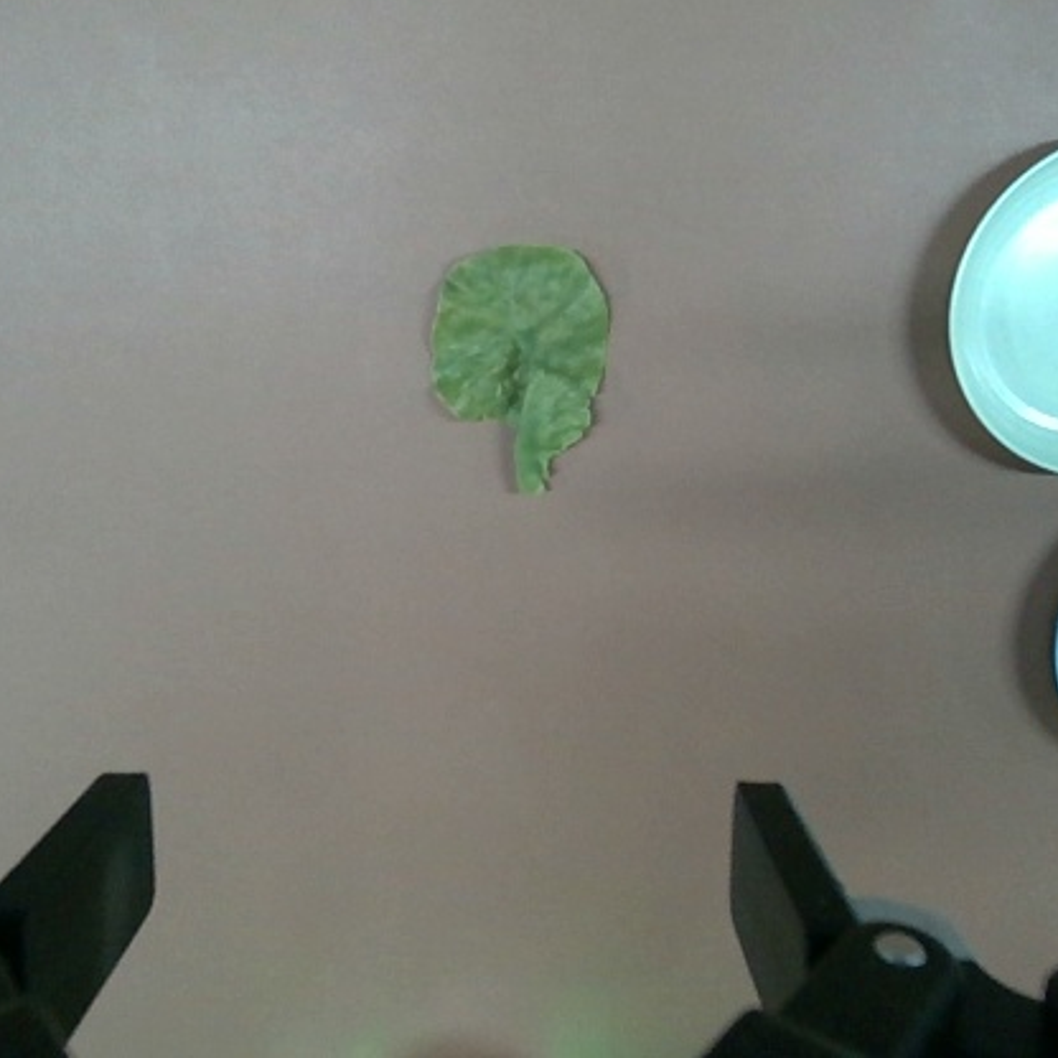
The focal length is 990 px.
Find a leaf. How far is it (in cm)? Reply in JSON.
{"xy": [520, 354], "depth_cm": 58.9}
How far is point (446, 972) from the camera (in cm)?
68.3
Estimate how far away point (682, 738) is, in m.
0.643
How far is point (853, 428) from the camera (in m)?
0.596
